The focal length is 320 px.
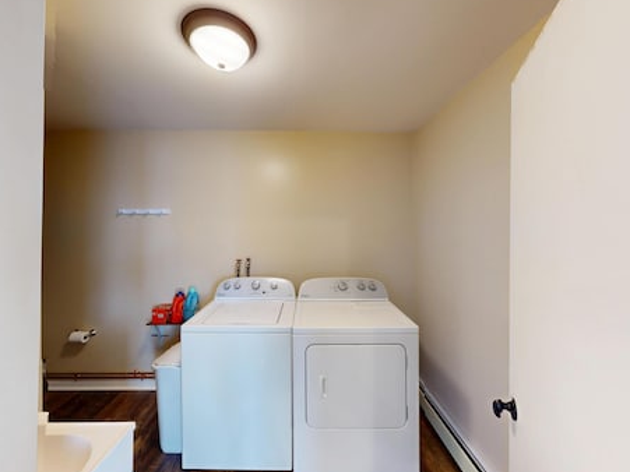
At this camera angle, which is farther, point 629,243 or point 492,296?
point 492,296

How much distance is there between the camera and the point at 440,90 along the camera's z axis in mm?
2010

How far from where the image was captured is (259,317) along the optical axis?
2.02 metres

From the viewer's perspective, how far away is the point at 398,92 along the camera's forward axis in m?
2.06

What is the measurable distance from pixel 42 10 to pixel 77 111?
2.25 metres

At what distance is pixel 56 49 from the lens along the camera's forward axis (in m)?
1.59

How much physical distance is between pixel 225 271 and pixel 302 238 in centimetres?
74

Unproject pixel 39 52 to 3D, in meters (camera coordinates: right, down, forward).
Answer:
(-0.50, -0.34, 0.56)

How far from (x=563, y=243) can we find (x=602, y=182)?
0.18 metres

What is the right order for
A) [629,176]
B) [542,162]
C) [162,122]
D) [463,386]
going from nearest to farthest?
[629,176] < [542,162] < [463,386] < [162,122]

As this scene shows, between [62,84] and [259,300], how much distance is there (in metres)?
1.96

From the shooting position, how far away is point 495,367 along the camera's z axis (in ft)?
5.39

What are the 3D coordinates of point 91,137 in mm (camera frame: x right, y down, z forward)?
(-2001, -882, 2753)

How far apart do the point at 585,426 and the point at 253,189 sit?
2.52m

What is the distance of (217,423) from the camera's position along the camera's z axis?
1.85 metres

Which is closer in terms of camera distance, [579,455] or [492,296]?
[579,455]

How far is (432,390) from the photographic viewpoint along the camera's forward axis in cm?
244

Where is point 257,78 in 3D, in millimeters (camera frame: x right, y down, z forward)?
(-348, -943, 1872)

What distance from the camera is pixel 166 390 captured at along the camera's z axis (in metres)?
2.00

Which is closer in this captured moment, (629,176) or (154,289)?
(629,176)

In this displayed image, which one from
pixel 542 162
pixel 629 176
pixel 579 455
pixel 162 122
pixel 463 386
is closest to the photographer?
pixel 629 176

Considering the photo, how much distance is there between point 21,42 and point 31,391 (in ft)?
2.01

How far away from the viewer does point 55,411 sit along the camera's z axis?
2.47 metres
